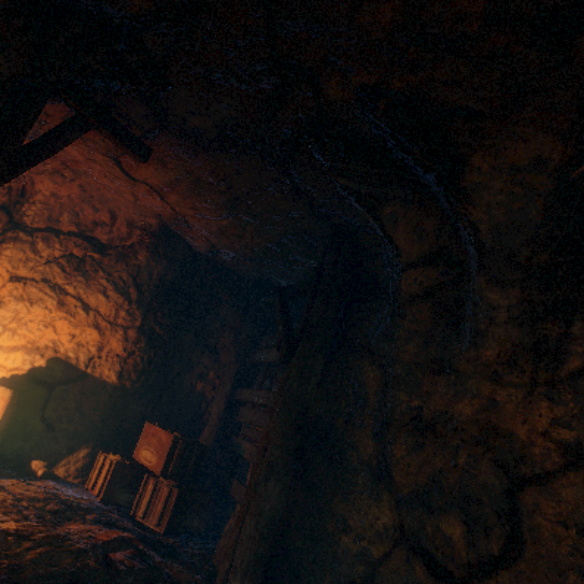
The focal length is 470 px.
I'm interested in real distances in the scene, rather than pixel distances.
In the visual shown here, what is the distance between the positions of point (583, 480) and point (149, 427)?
628 centimetres

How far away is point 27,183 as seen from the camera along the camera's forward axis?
759 centimetres

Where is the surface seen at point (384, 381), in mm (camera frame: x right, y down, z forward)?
(987, 956, 5325)

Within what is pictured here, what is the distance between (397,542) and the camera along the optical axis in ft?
15.7

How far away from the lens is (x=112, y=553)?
4.98m

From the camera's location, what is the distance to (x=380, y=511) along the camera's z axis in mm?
5051

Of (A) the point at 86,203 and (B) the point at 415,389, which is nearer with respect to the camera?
(B) the point at 415,389

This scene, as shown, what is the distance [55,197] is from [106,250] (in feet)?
4.36

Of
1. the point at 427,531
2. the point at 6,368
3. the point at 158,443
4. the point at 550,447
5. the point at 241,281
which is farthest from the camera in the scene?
the point at 241,281

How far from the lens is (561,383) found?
345 centimetres

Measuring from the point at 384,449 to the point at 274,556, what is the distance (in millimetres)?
2032

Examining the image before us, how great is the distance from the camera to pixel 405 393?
4579 millimetres

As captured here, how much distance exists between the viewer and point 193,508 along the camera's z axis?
7170mm

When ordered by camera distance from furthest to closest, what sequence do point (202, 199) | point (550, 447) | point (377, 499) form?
point (202, 199), point (377, 499), point (550, 447)

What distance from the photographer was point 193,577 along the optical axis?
18.1 ft

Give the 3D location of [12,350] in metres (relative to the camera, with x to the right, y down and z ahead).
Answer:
(-4.96, 1.03, 8.05)

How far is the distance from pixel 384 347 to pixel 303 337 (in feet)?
3.29

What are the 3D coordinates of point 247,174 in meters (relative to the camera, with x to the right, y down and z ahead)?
(-0.55, -1.44, 5.61)

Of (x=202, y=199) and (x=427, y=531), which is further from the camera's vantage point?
(x=202, y=199)

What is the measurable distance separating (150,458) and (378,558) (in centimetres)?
390

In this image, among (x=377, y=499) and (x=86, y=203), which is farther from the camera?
(x=86, y=203)

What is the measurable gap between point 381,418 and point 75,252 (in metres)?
6.22

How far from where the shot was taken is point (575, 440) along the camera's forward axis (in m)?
3.28
